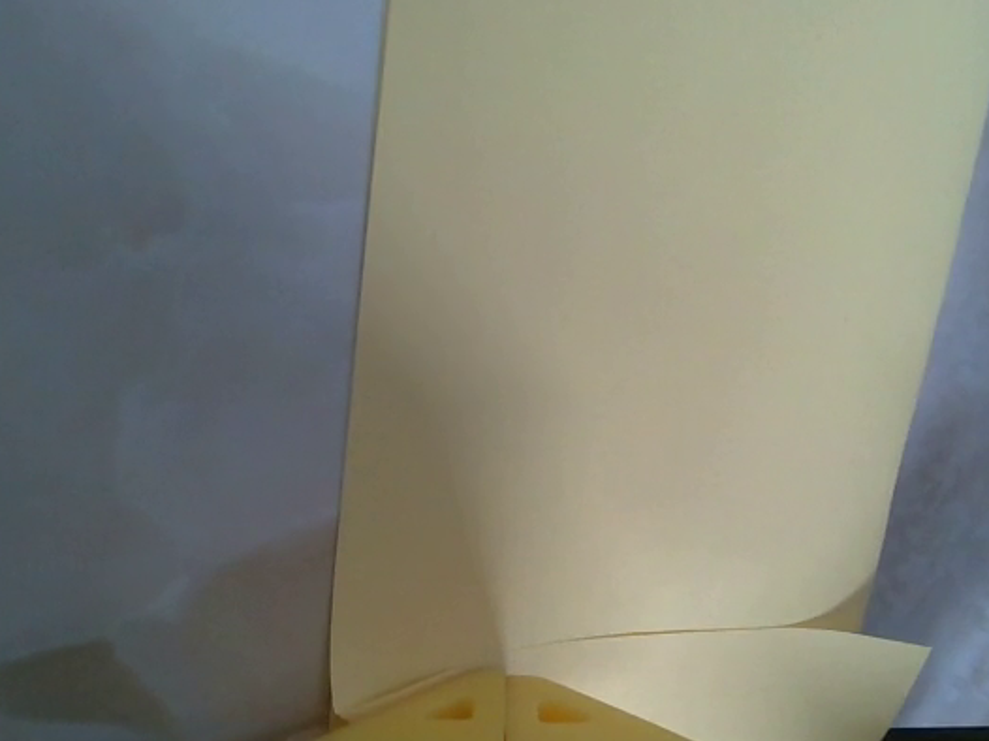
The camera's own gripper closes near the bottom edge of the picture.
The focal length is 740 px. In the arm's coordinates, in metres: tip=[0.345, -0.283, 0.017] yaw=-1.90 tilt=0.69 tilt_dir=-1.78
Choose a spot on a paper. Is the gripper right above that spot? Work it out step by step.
Paper: at (664, 324)
Spot straight below the gripper: (497, 704)
Gap right in the image ≈ 0.024 m
Gap up in the image ≈ 0.047 m
Image right, in the arm's axes = (cos(yaw), sin(yaw)) = (cos(-1.90), sin(-1.90)) = (-0.323, -0.946)
Image up, in the arm's axes = (-sin(yaw), cos(yaw)) = (0.946, -0.323)
Move = gap right × image right + gap up × image up = 0.024 × (-0.323, -0.946) + 0.047 × (0.946, -0.323) = (0.037, -0.038) m
New position = tip + move = (0.345, -0.283) + (0.037, -0.038) = (0.382, -0.321) m
Length of the move = √(0.037² + (-0.038)²) = 0.053 m
Lined up (within 0.02 m)? 0.053 ≥ 0.02, so no
